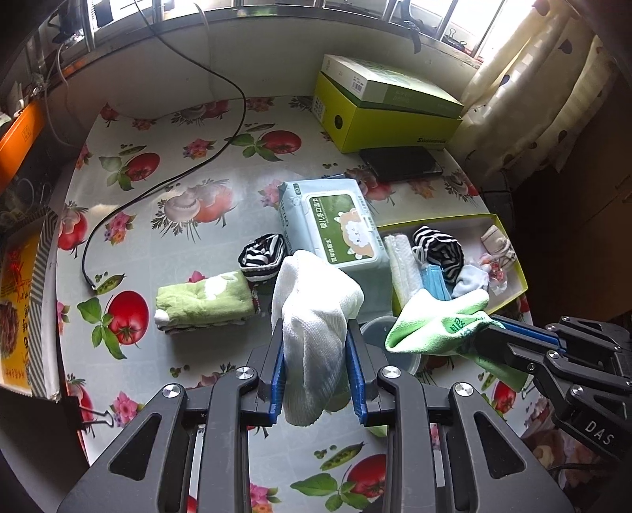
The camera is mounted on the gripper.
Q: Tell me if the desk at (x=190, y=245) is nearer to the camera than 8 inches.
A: No
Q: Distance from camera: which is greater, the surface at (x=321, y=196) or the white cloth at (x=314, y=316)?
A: surface at (x=321, y=196)
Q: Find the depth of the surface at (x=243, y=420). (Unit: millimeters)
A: 65
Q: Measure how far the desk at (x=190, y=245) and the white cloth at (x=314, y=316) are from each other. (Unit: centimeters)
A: 24.9
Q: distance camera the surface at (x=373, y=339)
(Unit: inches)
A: 8.3
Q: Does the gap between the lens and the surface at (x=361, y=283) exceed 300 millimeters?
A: No
